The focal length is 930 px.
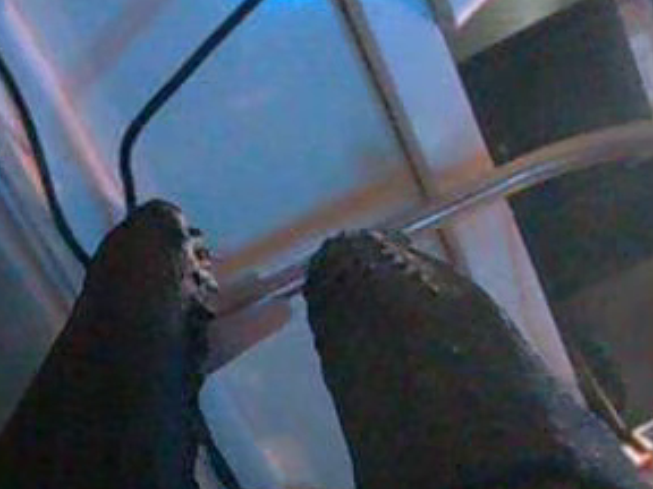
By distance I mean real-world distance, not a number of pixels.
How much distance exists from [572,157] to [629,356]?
7.22 inches

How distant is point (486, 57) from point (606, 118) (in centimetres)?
8.8

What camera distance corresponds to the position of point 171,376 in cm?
7.4

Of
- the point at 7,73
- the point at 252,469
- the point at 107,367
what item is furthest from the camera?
the point at 252,469

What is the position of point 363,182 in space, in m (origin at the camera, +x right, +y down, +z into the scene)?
(0.019, -0.034, 0.505)

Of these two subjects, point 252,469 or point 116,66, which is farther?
point 252,469

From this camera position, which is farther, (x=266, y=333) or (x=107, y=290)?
(x=266, y=333)

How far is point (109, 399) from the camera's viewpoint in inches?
2.74

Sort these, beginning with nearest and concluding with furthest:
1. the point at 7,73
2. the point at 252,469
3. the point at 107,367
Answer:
the point at 107,367 → the point at 7,73 → the point at 252,469

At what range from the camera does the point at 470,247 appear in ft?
1.69

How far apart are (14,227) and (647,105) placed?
1.313ft

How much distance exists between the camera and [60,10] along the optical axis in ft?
1.43

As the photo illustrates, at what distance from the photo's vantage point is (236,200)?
0.49 m

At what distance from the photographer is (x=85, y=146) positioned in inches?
18.20

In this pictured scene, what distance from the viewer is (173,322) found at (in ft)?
0.26

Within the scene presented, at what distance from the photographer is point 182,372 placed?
0.08 meters

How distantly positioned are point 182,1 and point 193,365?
15.27 inches

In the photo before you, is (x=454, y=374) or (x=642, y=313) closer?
(x=454, y=374)

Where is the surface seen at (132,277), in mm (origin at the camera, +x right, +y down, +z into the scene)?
(-18, 3, 84)

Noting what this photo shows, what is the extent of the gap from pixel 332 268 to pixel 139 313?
0.079 ft

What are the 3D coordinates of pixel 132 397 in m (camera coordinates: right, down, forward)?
(-0.015, 0.012, 0.070)

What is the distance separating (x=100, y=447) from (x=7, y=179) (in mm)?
369

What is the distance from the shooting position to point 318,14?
46.2 centimetres
